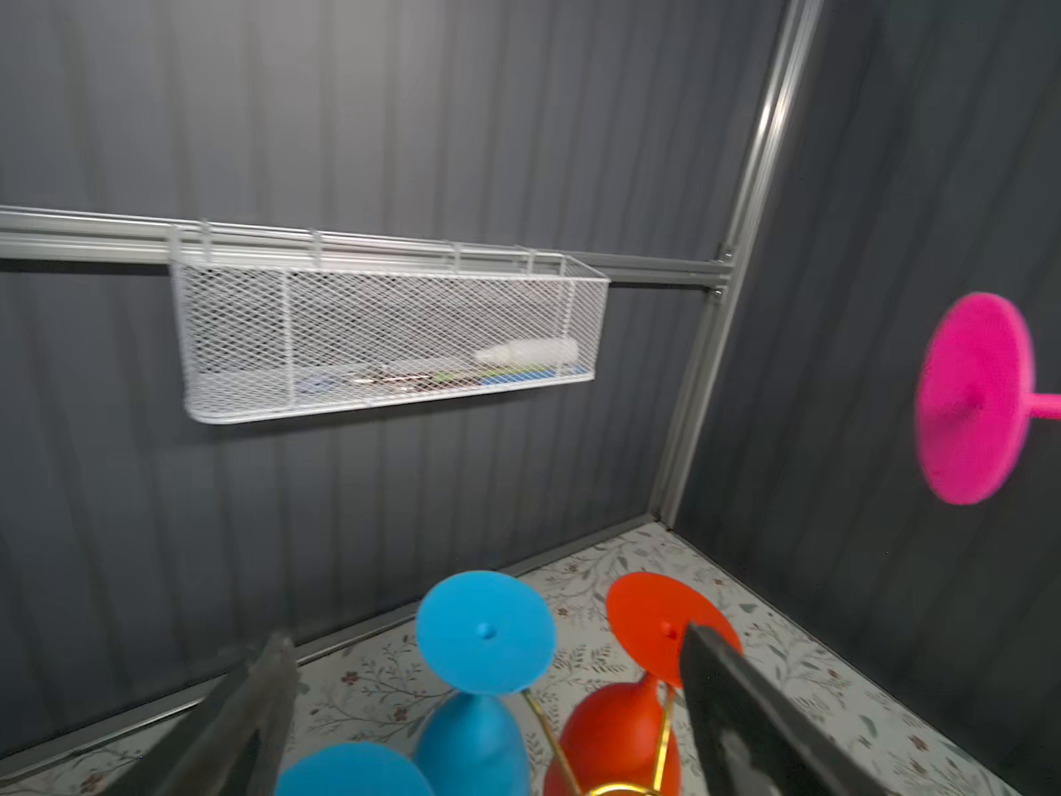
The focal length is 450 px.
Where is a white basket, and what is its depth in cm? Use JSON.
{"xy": [323, 322], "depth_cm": 34.2}
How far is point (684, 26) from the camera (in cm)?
55.6
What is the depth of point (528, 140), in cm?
50.1
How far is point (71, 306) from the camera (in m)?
0.353
